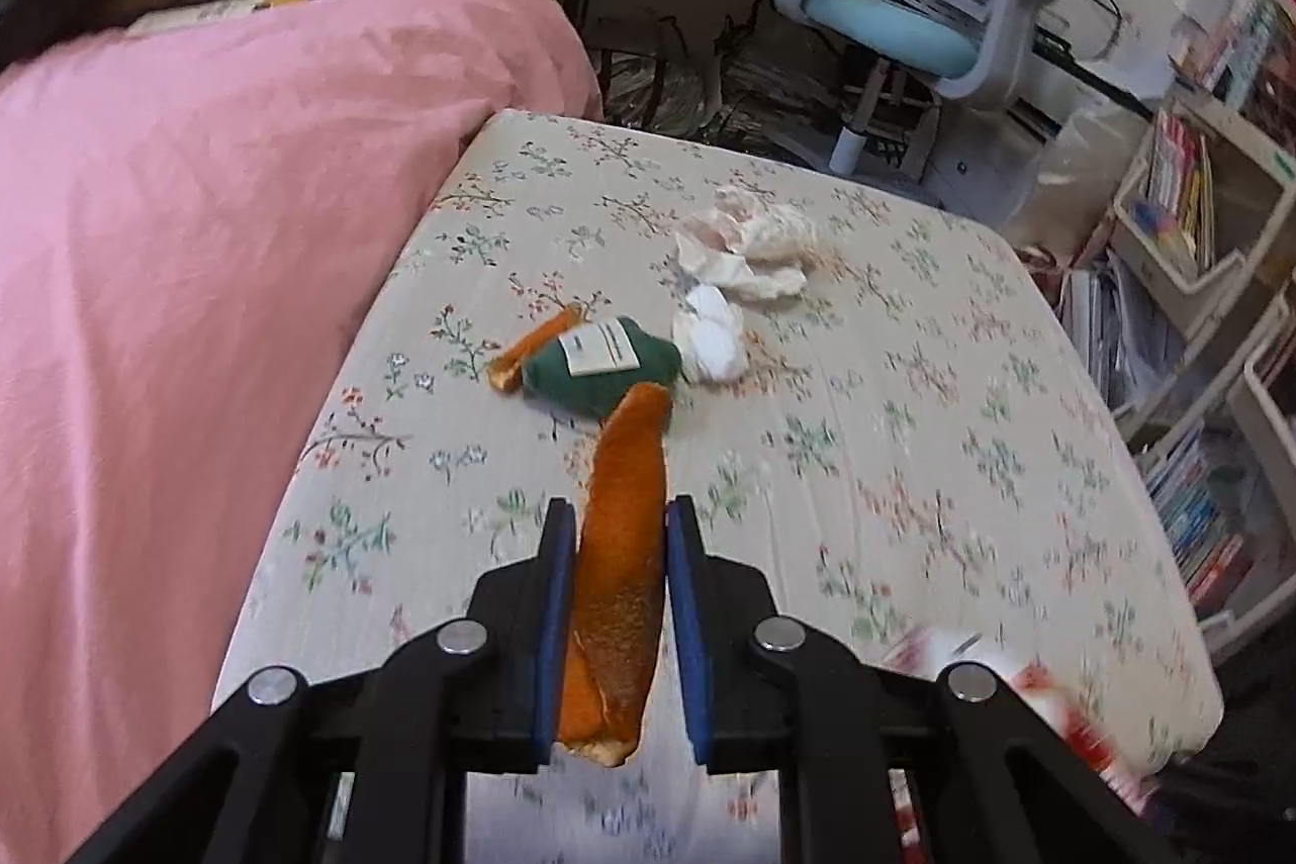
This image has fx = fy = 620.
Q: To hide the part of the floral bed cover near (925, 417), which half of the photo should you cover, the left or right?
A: right
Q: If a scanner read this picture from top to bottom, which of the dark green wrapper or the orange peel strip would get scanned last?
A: the orange peel strip
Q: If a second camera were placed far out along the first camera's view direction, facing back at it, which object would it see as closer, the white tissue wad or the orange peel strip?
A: the white tissue wad
